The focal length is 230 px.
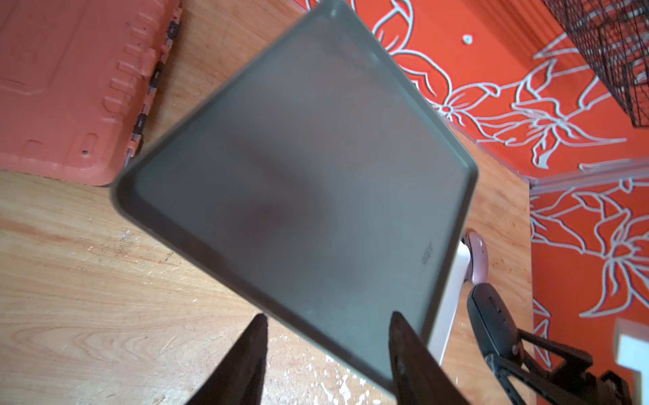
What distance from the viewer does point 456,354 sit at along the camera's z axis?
1.489ft

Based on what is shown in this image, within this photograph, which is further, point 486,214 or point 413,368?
point 486,214

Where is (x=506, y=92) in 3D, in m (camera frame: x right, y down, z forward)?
(0.399, -0.217, 0.504)

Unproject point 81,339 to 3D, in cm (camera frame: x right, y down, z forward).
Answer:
(-25.0, 13.6, 23.0)

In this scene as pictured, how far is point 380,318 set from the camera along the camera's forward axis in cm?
15.1

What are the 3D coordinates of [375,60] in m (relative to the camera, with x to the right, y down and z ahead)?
(0.041, -0.107, 0.191)

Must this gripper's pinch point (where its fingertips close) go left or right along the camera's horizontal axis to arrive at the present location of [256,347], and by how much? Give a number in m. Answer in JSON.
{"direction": "left", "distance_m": 0.025}

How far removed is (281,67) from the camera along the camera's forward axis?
14.9cm

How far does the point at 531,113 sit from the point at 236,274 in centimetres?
71.1

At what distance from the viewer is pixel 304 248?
5.39 inches

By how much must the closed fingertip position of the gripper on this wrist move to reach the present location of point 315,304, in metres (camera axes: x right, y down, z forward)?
(-0.007, 0.009, 0.038)

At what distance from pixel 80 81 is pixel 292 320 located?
0.29 meters

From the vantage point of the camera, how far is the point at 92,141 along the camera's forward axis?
216 mm

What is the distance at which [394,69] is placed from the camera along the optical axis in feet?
0.64

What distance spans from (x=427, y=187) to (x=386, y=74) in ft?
0.32

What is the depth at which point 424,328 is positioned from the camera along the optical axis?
0.16 meters

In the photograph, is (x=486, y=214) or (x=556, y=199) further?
(x=556, y=199)

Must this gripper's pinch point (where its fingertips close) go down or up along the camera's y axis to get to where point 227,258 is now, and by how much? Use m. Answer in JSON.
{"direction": "up", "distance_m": 0.021}

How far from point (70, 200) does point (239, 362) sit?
0.31 metres

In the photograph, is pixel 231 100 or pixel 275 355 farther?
pixel 275 355

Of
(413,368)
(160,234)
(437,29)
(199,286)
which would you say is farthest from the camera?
(437,29)

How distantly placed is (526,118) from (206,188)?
0.72m

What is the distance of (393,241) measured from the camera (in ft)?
0.56

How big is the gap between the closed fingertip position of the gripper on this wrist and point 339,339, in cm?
5.1

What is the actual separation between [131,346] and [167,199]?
246mm

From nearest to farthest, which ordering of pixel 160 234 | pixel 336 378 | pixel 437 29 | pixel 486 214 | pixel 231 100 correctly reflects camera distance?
1. pixel 160 234
2. pixel 231 100
3. pixel 336 378
4. pixel 437 29
5. pixel 486 214

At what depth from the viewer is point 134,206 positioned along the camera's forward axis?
10.1 cm
